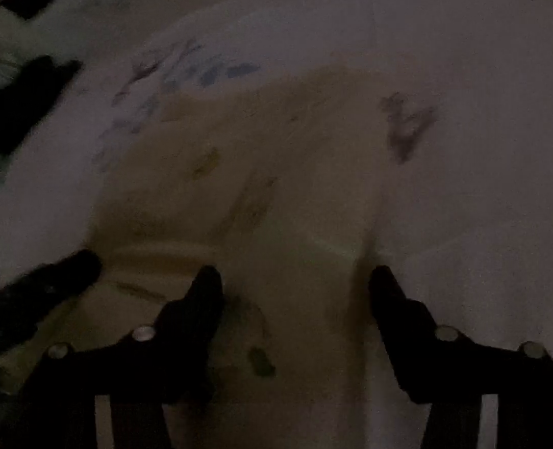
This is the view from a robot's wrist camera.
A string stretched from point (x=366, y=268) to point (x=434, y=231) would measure 36mm.
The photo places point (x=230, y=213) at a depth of 169mm.
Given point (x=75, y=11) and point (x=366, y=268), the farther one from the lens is point (x=75, y=11).
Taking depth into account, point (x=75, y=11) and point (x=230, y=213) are 1090mm apart.
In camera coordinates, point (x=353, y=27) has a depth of 244mm.
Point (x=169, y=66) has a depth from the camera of 350mm.
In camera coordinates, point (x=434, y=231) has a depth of 130mm.
